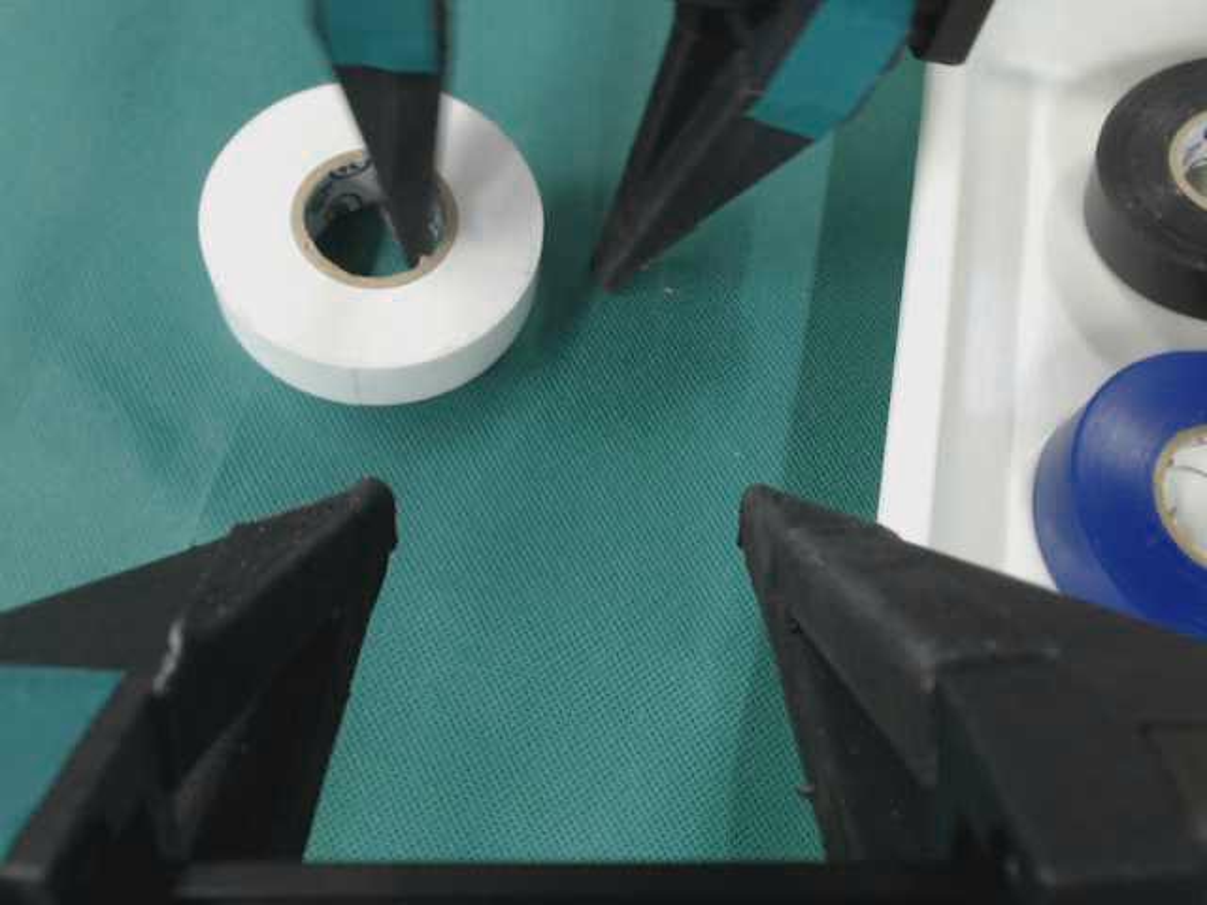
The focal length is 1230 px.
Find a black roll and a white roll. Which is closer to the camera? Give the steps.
Black roll: at (1145, 197), depth ≈ 29.5 cm
White roll: at (363, 340), depth ≈ 26.3 cm
Comparison: 26.3 < 29.5
Closer: white roll
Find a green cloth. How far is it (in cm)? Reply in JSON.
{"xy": [568, 689], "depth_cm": 25.6}
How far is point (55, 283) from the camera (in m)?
0.28
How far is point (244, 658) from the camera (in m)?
0.10
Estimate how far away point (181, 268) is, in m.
0.28
